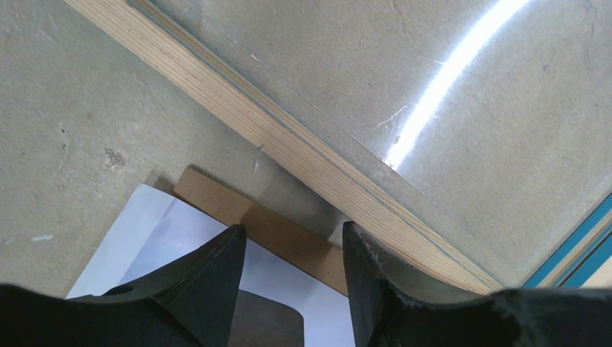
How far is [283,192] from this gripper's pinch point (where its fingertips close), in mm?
19

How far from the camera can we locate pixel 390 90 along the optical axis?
149 mm

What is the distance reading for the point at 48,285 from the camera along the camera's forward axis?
150 mm

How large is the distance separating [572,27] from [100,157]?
23.6 centimetres

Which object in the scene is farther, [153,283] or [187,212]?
[187,212]

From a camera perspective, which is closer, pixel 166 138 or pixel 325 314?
pixel 166 138

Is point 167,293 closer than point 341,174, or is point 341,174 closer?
point 167,293

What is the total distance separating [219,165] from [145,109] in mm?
41

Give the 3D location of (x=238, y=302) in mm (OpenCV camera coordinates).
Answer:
(-37, 65, 160)

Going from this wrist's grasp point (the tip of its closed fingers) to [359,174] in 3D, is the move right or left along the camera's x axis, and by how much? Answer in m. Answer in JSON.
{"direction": "right", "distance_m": 0.032}

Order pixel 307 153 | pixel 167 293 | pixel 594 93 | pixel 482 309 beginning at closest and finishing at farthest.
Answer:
pixel 482 309 → pixel 167 293 → pixel 307 153 → pixel 594 93

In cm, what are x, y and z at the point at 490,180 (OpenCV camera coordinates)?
(9.7, 0.2, 16.6)

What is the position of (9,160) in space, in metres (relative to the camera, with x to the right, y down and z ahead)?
(-0.133, -0.007, 0.136)

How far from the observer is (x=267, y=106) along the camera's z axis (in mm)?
141

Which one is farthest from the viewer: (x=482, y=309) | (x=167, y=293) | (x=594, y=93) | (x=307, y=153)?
(x=594, y=93)

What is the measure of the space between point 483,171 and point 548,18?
0.262 ft

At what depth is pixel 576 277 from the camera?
172mm

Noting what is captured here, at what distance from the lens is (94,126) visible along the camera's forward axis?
137 millimetres

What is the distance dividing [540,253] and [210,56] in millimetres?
210

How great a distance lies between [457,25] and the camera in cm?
14.6

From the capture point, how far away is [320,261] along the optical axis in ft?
0.531

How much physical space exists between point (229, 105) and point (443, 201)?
11.9cm

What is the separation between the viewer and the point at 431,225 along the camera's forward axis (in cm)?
16.8

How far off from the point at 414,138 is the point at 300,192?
0.208 ft

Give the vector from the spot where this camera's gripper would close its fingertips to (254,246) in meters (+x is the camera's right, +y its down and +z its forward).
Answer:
(-0.020, 0.010, 0.007)

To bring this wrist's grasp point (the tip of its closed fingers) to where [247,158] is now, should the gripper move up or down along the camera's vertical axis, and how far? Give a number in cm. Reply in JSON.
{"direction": "up", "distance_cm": 3.3}

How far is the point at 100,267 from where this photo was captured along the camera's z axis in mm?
143
